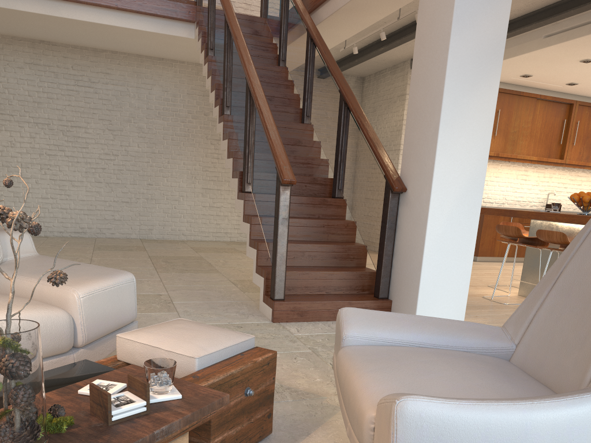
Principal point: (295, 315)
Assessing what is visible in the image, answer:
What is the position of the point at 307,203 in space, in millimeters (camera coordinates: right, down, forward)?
(110, -1037, 4662)

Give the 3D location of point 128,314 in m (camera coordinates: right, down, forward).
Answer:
(-0.83, 0.00, 2.51)

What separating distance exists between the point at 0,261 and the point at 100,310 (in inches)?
28.8

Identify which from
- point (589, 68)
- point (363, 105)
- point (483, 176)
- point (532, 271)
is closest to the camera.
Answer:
point (483, 176)

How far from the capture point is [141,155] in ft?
26.9

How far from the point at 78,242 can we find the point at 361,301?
5312 millimetres

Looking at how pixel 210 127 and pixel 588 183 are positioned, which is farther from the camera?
pixel 588 183

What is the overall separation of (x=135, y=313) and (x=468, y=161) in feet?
8.30

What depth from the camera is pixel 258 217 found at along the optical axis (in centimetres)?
423

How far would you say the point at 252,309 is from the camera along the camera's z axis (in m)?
4.13

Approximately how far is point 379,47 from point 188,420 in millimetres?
7046

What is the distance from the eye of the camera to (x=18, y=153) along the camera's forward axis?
25.0 feet

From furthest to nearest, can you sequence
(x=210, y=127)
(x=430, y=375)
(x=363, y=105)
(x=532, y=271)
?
(x=363, y=105)
(x=210, y=127)
(x=532, y=271)
(x=430, y=375)

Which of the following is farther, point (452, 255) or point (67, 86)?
point (67, 86)

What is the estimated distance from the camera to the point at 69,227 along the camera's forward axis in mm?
8123

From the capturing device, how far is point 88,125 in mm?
7852

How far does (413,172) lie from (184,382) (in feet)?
9.27

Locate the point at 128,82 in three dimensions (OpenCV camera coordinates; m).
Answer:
(-2.61, -3.66, 7.89)

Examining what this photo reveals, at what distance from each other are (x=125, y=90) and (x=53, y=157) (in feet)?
5.00

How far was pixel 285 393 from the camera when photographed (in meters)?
2.47

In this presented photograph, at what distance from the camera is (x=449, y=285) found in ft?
12.4

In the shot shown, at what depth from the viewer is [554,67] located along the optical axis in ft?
22.4

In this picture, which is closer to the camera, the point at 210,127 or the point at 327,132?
the point at 327,132
